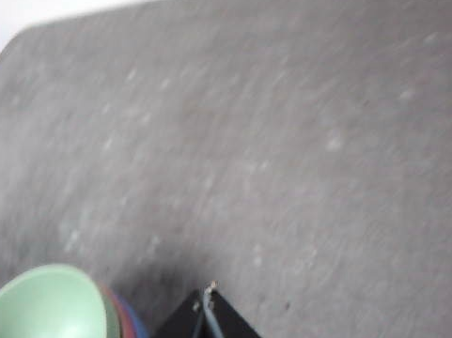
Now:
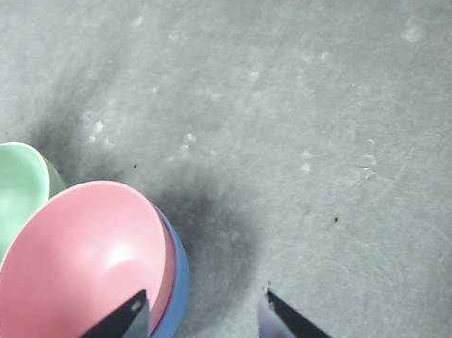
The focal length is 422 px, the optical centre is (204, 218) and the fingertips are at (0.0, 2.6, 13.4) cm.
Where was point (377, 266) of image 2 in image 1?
out of view
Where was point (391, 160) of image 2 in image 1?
[329, 249]
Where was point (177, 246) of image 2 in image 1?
[139, 333]
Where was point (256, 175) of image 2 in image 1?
[215, 270]
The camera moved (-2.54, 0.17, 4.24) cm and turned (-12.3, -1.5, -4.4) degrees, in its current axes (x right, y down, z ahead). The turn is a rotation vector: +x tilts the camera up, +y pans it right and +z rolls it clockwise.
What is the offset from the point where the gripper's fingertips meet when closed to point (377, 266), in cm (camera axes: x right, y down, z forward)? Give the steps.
In image 1: out of view, so can't triangulate
Estimated depth ≈ 32.0 cm
Right of the camera = (x − centre x) × depth ÷ focal length = (377 − 204) × 32.0 ÷ 422 = 13.1 cm
Down from the camera = (y − centre y) × depth ÷ focal length = (266 − 218) × 32.0 ÷ 422 = 3.6 cm
Offset = (right, down, depth) − fingertips = (13.1, 3.6, 32.0) − (0.0, 2.6, 13.4) = (13.1, 1.0, 18.6) cm
Between the fingers? no
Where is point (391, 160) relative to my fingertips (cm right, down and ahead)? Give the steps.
In image 1: (329, 249)
Lens distortion: small
Without the rotation = (329, 249) rotated by (12.3, 1.5, 4.4) degrees = (343, 168)
Shift in x = 343 − 391 = -48 px
Pixels from centre = 343 − 204 = 139 px
Depth = (focal length × move right − pixels from centre × move ahead) ÷ shift = (422 × (-2.54) − 139 × 4.24) ÷ (-48) = (-1071.88 − 589.36) ÷ (-48) = -1661.24 ÷ (-48) = 34.6 cm
Right of the camera = (x − centre x) × depth ÷ focal length = (391 − 204) × 34.6 ÷ 422 = 15.3 cm
Down from the camera = (y − centre y) × depth ÷ focal length = (160 − 218) × 34.6 ÷ 422 = -4.8 cm
Offset = (right, down, depth) − fingertips = (15.3, -4.8, 34.6) − (0.0, 2.6, 13.4) = (15.3, -7.4, 21.2) cm
Between the fingers? no
